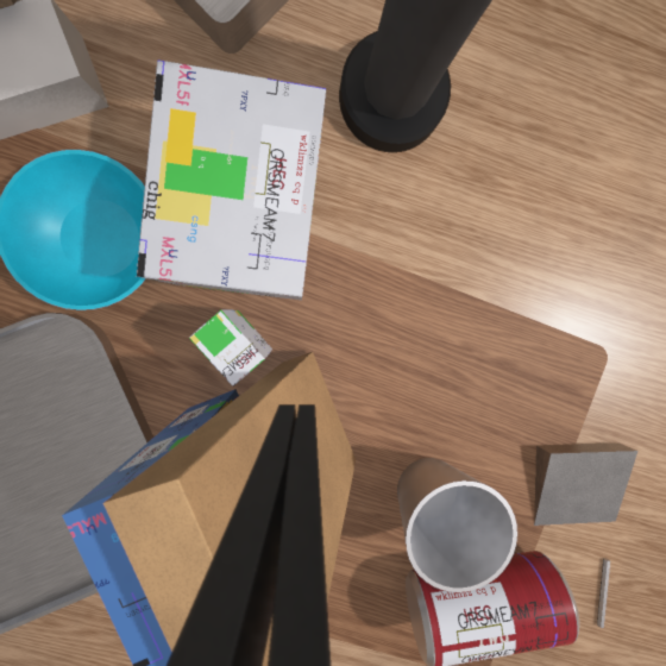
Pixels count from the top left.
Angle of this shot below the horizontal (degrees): 84 deg
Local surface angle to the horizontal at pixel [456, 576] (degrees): 80 deg
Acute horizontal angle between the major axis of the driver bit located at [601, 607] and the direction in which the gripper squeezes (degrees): 86 deg
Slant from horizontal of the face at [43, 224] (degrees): 44 deg
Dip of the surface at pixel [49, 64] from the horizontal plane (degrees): 0 deg
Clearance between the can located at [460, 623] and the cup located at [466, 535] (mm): 23 mm
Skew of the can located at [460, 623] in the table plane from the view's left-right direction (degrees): 6 deg
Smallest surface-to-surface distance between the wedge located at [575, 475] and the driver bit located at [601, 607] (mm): 36 mm
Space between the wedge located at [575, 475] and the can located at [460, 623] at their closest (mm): 22 mm
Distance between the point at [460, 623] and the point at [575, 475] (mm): 159 mm
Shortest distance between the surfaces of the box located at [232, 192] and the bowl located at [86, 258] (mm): 6 mm
